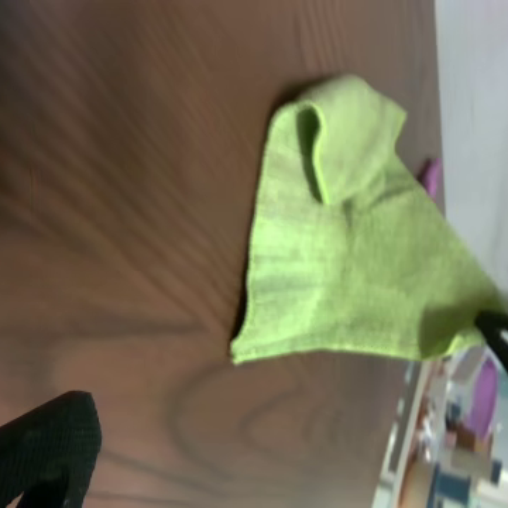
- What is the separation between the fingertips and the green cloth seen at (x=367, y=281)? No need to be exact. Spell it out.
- Three hundred fifteen millimetres
